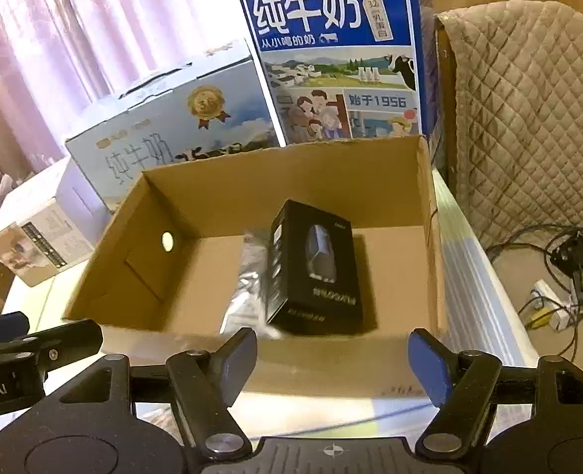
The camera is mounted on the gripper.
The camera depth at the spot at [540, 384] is 0.064 m.
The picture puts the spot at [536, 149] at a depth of 0.561 m.
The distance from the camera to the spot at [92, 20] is 1.063 m.
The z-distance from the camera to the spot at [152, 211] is 0.450 m.
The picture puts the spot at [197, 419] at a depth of 0.065 m.
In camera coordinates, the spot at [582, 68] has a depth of 0.454 m.
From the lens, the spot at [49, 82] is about 1.208 m away.
